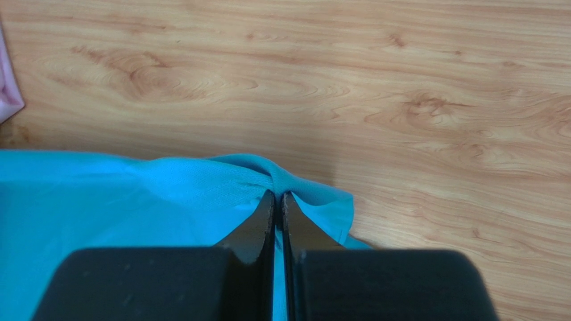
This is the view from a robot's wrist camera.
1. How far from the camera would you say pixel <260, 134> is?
29.8 centimetres, roughly.
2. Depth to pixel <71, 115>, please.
Roughly 33.7 centimetres.
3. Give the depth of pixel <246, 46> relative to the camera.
It's 30.3 centimetres away.
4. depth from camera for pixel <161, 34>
I'd say 32.0 centimetres.
